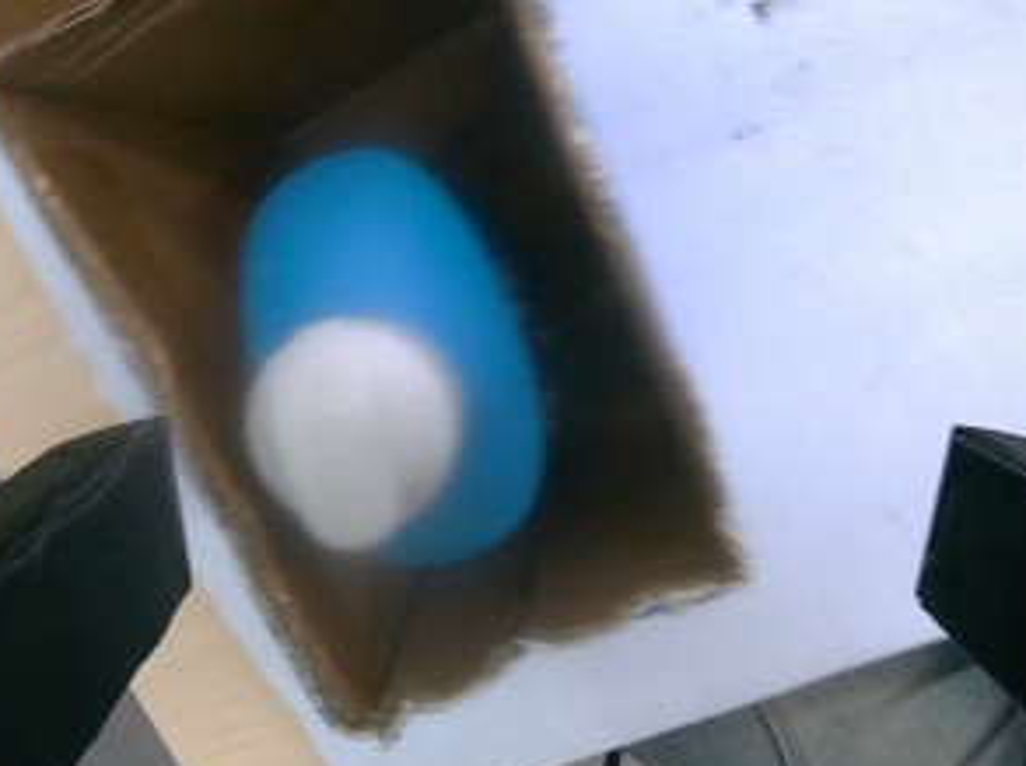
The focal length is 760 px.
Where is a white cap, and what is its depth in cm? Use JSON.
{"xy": [355, 393], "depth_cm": 10.5}
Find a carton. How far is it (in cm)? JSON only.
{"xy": [162, 103], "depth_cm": 18.9}
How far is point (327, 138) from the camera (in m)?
0.29
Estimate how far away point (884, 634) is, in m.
0.32
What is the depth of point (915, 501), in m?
0.30
